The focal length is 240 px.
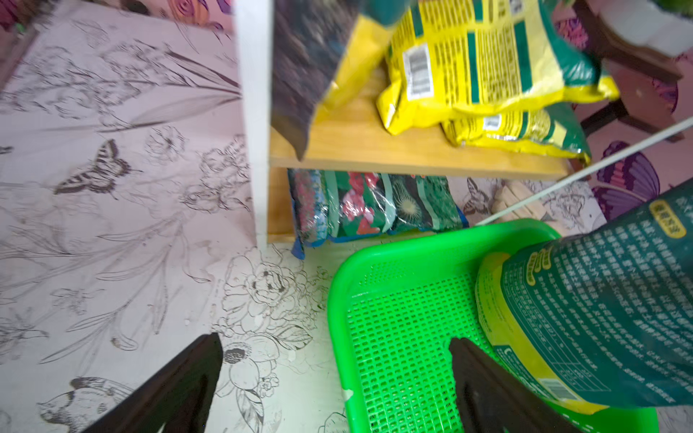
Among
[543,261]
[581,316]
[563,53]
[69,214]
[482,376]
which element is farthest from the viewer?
[69,214]

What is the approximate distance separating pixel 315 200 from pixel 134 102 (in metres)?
0.33

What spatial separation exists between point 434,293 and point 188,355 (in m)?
0.36

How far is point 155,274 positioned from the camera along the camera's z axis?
29.1 cm

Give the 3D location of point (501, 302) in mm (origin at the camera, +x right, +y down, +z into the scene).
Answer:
(219, 110, 319)

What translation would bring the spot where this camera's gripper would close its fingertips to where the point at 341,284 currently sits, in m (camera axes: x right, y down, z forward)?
(0.006, 0.018, 0.152)

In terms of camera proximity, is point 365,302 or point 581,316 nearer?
point 581,316

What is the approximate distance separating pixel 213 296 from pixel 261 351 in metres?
0.09

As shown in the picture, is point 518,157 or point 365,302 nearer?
point 518,157

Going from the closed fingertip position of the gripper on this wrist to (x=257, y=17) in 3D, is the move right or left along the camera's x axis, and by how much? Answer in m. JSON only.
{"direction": "left", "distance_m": 0.026}

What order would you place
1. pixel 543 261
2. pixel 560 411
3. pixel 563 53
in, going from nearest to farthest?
1. pixel 563 53
2. pixel 543 261
3. pixel 560 411

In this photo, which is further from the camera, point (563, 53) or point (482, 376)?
point (563, 53)

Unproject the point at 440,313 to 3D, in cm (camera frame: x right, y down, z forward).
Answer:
(15.7, 14.2, 36.4)

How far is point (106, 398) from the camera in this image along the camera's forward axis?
0.786 ft

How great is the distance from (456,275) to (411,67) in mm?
323

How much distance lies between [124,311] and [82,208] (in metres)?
0.14

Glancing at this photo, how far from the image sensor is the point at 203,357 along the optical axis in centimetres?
8.1

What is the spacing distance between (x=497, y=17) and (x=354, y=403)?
29.7 cm

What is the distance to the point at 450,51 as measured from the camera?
0.17 metres

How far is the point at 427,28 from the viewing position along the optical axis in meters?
0.17

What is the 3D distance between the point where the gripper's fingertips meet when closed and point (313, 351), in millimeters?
238

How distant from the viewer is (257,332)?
0.970 ft

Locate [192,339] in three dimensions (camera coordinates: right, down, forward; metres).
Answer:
(-0.162, 0.135, 0.277)

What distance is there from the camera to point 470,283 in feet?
1.29

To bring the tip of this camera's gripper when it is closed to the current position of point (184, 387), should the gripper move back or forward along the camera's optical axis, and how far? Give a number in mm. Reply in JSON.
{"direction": "back", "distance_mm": 24}

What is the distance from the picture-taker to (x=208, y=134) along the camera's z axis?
377 mm

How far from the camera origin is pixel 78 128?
330 mm
